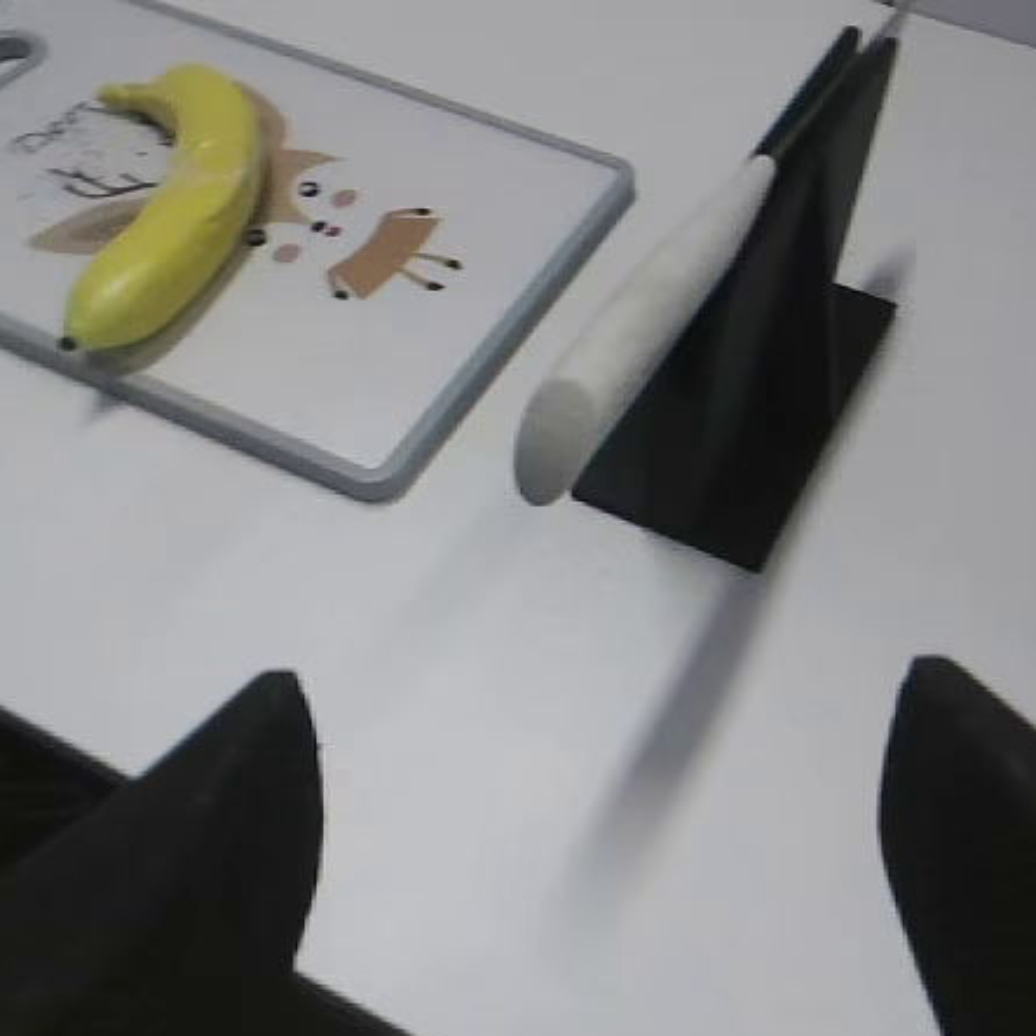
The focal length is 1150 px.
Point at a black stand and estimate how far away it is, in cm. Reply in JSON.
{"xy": [706, 462], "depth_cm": 40.1}
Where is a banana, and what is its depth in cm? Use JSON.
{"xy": [160, 263], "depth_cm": 44.8}
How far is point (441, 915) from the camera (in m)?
0.338
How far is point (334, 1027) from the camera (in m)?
0.335
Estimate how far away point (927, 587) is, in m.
0.412
